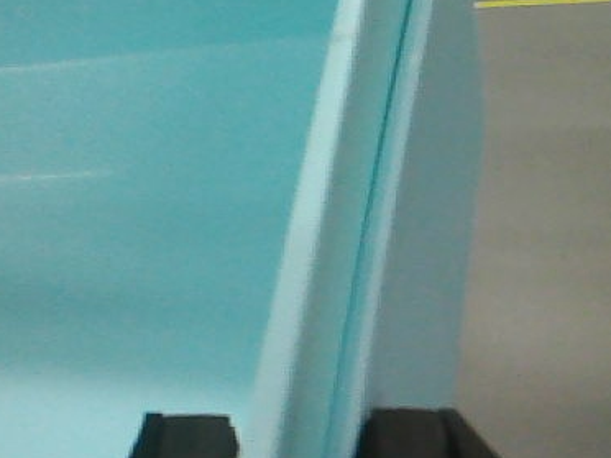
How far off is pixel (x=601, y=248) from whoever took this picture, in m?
1.701 m
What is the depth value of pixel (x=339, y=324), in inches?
4.6 in
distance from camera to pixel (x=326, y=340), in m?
0.112 m
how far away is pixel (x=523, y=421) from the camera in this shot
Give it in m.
1.501 m
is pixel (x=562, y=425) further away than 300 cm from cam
Nope
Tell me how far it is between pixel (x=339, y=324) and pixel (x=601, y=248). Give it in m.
1.697 m
